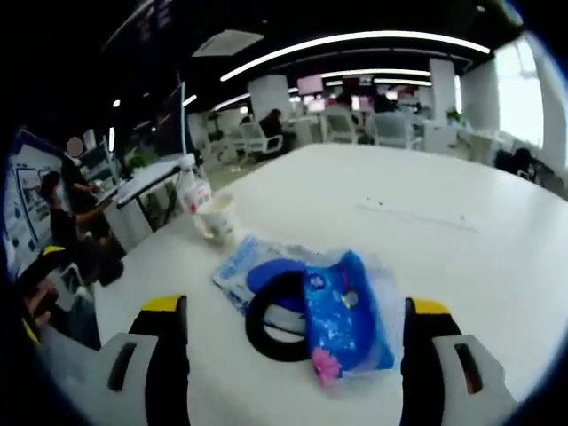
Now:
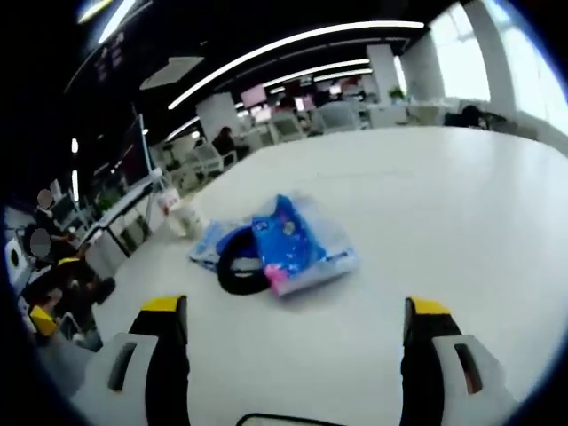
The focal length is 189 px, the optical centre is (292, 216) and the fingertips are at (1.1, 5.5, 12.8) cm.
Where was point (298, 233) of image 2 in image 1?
[362, 313]
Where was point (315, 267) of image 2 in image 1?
[376, 372]
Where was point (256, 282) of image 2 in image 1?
[295, 352]
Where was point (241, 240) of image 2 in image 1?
[283, 283]
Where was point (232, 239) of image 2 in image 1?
[273, 280]
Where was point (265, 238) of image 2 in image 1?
[319, 303]
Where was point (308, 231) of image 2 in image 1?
[377, 317]
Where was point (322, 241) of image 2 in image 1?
[391, 339]
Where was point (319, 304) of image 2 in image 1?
[362, 398]
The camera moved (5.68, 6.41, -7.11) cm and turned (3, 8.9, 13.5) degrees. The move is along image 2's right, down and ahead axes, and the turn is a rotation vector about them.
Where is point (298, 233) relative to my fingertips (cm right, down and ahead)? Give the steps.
Same point in image 1: (362, 313)
Lens distortion: too large to triangulate
Depth ≈ 23.3 cm
Right of the camera = (x − centre x) × depth ÷ focal length = (298 − 292) × 23.3 ÷ 189 = 0.7 cm
Down from the camera = (y − centre y) × depth ÷ focal length = (233 − 216) × 23.3 ÷ 189 = 2.1 cm
Offset = (right, down, depth) − fingertips = (0.7, 2.1, 23.3) − (1.1, 5.5, 12.8) = (-0.4, -3.4, 10.5) cm
Would closing now pinch that exact spot? no
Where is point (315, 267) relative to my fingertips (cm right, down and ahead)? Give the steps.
Same point in image 1: (376, 372)
Lens distortion: too large to triangulate
Depth ≈ 17.7 cm
Right of the camera ≈ 2.2 cm
Down from the camera ≈ 5.0 cm
Offset = (right, down, depth) − fingertips = (2.2, 5.0, 17.7) − (1.1, 5.5, 12.8) = (1.1, -0.5, 4.9) cm
Would closing now pinch that exact spot? no
